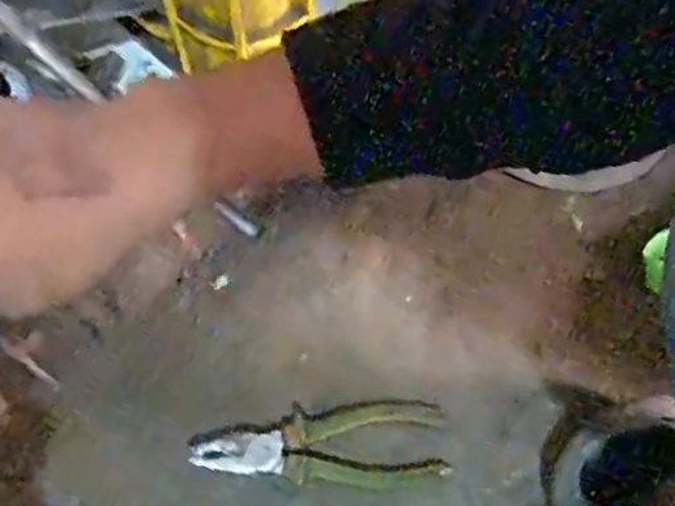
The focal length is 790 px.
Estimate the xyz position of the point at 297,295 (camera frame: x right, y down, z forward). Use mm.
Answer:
(-29, 31, 575)

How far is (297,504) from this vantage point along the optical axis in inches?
20.17

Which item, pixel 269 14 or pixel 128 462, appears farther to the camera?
pixel 128 462

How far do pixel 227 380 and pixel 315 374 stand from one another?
0.062 meters

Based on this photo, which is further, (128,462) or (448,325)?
(448,325)

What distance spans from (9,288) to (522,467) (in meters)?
0.365

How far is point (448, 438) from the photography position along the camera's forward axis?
21.06 inches

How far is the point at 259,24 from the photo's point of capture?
442 mm

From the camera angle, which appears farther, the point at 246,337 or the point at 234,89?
the point at 246,337

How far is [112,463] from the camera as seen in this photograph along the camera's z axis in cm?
52.2

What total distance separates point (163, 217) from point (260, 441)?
10.47 inches

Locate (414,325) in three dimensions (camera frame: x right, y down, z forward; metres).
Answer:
(0.056, 0.053, 0.577)

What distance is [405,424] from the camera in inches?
21.02

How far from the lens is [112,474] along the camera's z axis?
52.0cm

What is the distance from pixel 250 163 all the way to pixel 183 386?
256 mm

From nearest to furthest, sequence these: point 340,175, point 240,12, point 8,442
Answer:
point 340,175 → point 240,12 → point 8,442

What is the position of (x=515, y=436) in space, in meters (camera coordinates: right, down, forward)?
(0.122, 0.126, 0.541)

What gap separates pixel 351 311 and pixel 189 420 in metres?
0.139

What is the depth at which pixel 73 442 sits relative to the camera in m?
0.522

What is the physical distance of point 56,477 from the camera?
0.513 meters

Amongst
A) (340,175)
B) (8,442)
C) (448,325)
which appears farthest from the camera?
(448,325)

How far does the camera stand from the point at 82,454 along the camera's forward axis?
52.0 cm

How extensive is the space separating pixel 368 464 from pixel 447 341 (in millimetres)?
110
